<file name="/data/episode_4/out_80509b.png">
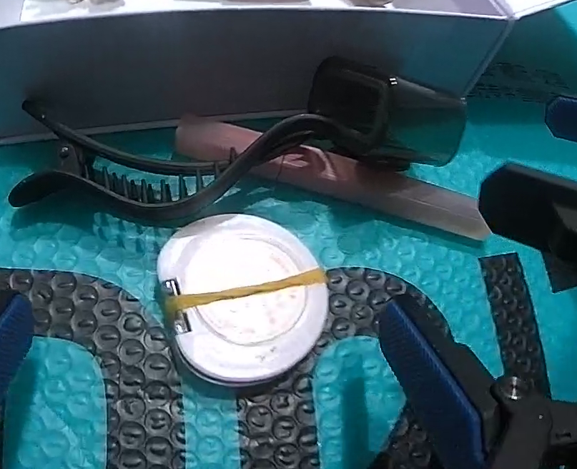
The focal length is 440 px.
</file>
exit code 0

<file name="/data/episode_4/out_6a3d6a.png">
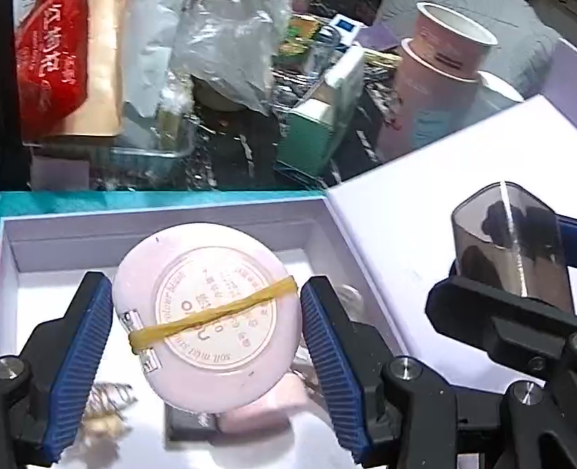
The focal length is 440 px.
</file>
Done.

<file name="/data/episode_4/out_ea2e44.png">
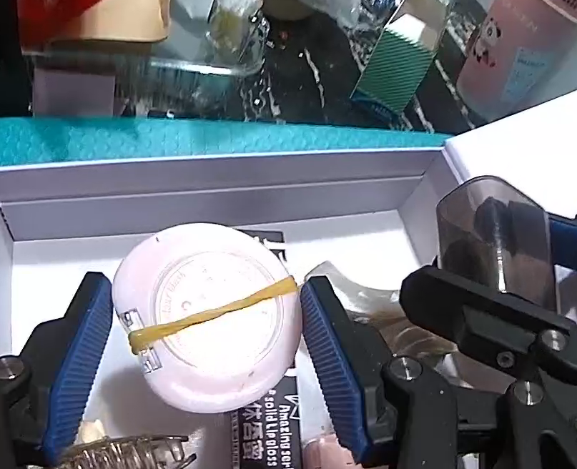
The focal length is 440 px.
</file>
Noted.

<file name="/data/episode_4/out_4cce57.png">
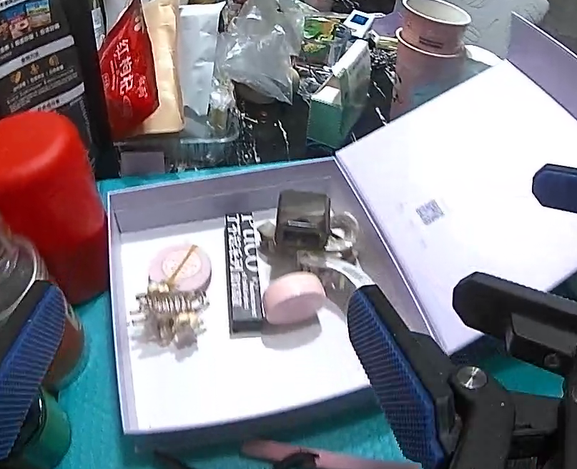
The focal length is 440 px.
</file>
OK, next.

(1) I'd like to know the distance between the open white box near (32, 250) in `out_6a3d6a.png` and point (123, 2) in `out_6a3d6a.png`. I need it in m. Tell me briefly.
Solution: It's about 0.207 meters.
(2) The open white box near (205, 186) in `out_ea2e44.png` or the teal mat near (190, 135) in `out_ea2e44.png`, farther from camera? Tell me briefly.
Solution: The teal mat is the more distant one.
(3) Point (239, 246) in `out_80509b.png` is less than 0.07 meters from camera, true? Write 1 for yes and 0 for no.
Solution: 0
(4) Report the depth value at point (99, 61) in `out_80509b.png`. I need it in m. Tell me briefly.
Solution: It's 0.124 meters away.
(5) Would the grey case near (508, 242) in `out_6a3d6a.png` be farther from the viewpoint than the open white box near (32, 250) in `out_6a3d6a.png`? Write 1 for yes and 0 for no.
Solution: 0
